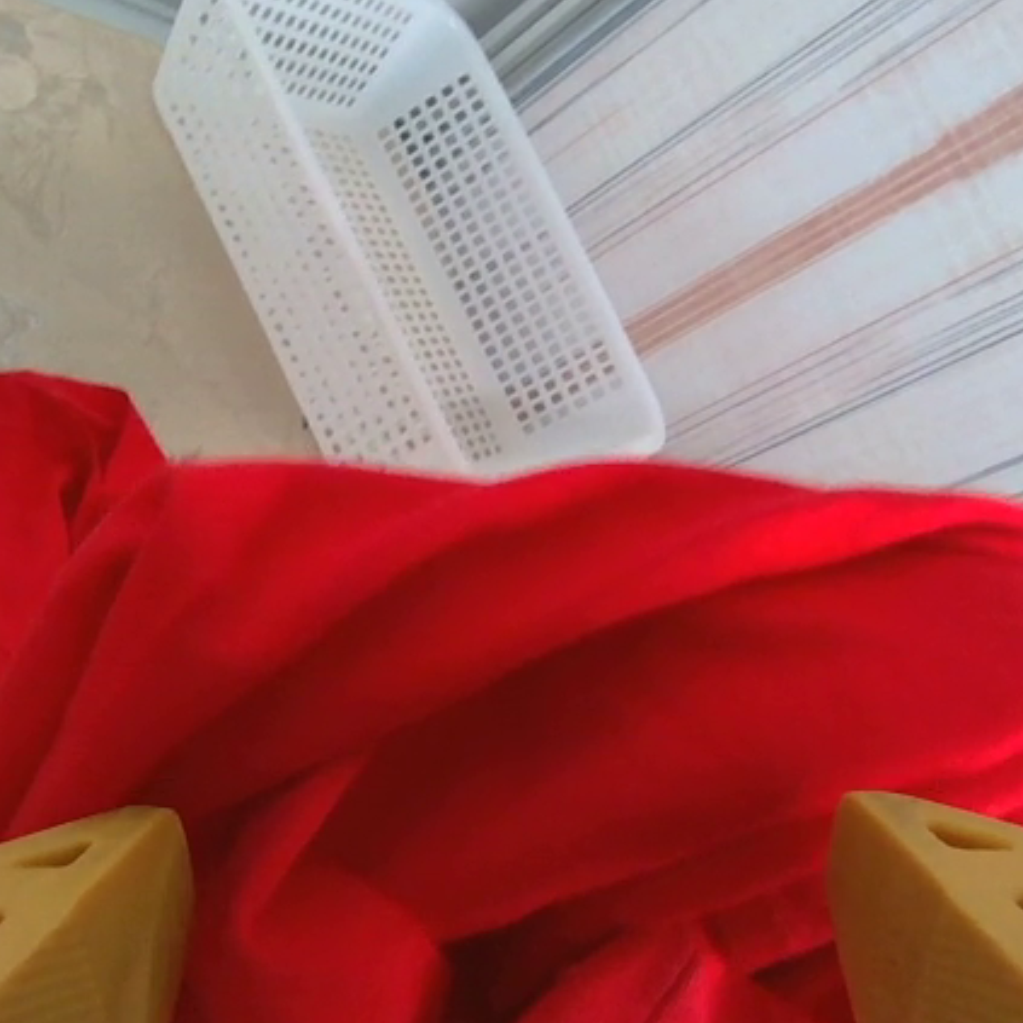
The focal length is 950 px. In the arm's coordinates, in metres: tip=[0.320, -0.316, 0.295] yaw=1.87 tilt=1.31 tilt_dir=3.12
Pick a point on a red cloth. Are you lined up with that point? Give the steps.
Red cloth: at (506, 755)
Where the gripper would land, going straight down: (422, 865)
Offset right in the image: about 0.004 m
Offset up in the image: about 0.011 m
Image right, in the arm's axes = (cos(yaw), sin(yaw)) = (cos(1.87), sin(1.87)) = (-0.295, 0.956)
Image up, in the arm's axes = (-sin(yaw), cos(yaw)) = (-0.956, -0.295)
Move = offset right * image right + offset up * image up = 0.004 * (-0.295, 0.956) + 0.011 * (-0.956, -0.295) = (-0.012, 0.001) m
Goal = tip + move = (0.320, -0.316) + (-0.012, 0.001) = (0.308, -0.315) m
Length of the move = sqrt((-0.012)^2 + 0.001^2) = 0.012 m
Lined up (within 0.02 m)? 0.012 < 0.02, so yes
